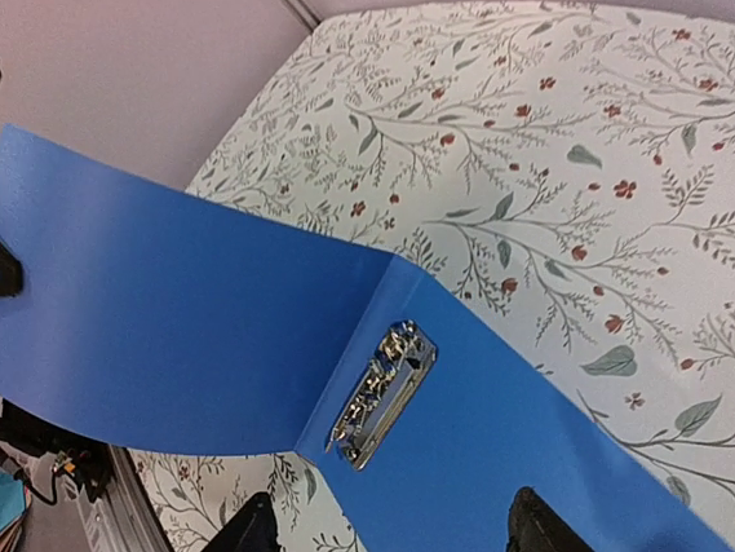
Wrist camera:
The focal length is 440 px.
What's the distance to point (636, 144) from the camera position? No need to be exact. Reply in plain English.
Answer:
28 cm from the camera.
Give me the difference in range between point (242, 195) and point (384, 541), the first being farther. No need to be exact. Reply in plain English.
Answer:
Point (242, 195) is 30 cm farther back.
Point (361, 42) to point (636, 144), how far? No need to be exact. Reply in plain English.
Answer:
~44 cm
Farther one, point (361, 42) or point (327, 316)? Reply in plain English.
Answer:
The more distant is point (361, 42).
Between point (242, 195) and point (138, 512), what's the distance? No need to be exact. Reply in plain English.
Answer:
I get 41 cm.
